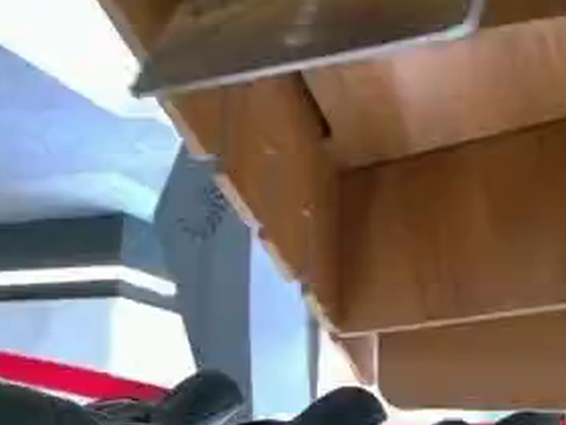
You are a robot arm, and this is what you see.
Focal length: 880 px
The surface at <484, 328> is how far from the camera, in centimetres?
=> 26.0
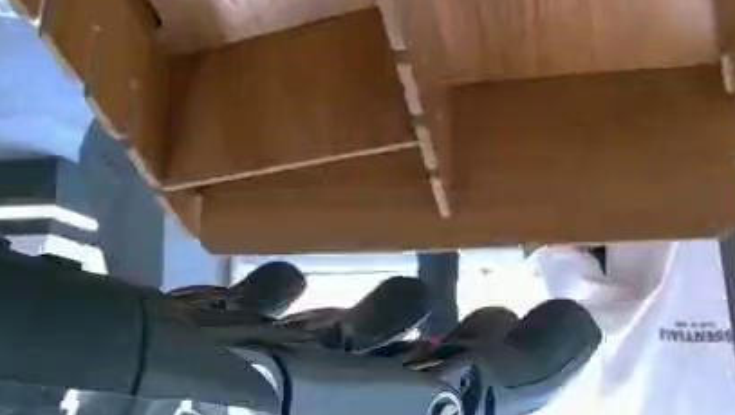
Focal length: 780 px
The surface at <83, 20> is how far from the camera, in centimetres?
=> 24.0
